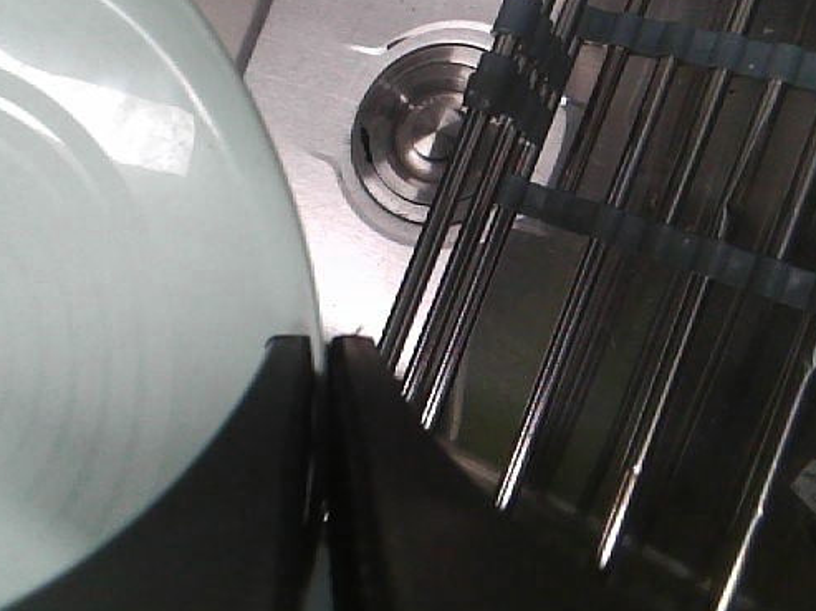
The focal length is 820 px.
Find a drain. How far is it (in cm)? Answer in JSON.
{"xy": [408, 121], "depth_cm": 49.7}
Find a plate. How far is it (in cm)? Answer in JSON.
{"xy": [50, 254], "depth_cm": 13.8}
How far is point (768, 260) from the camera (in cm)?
28.0
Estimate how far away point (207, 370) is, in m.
0.13
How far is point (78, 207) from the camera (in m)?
0.14
